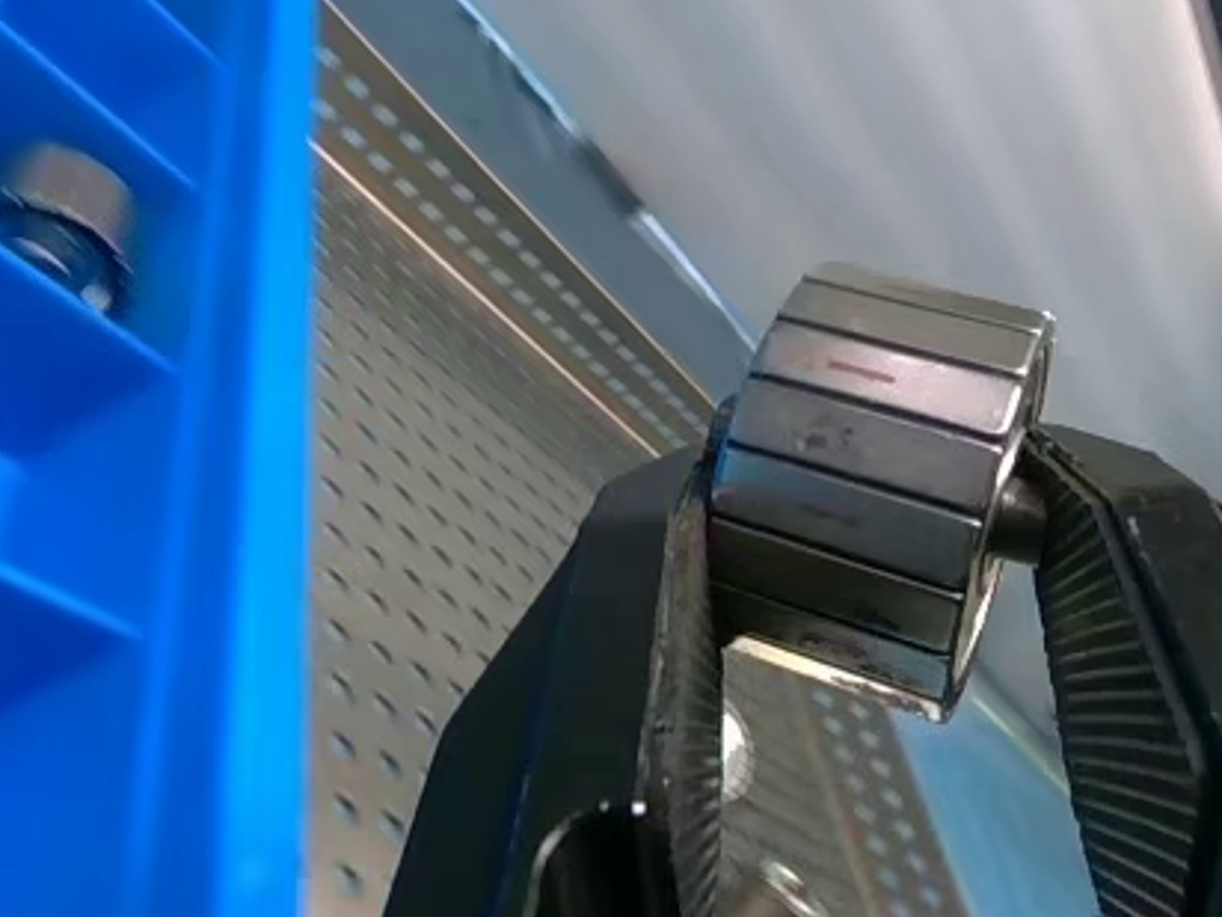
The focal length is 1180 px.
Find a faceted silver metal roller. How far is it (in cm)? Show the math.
Pixel: (888, 405)
Opposite edges: (816, 675), (912, 283)
Size in the image = sqrt((912 - 816)**2 + (675 - 283)**2) = 404 px
Real size ~ 3.5 cm
Distance from the camera = focal length * real size / size in the image = 1180 * 3.5 / 404 = 10.2 cm
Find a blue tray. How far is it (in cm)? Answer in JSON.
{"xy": [143, 790], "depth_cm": 15.5}
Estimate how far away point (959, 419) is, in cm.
9.2
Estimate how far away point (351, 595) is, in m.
0.328
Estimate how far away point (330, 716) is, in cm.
29.0
